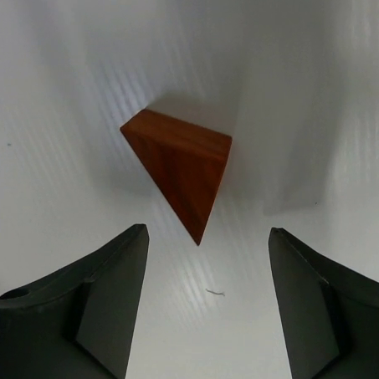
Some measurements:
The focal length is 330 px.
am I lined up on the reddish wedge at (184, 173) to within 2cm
No.
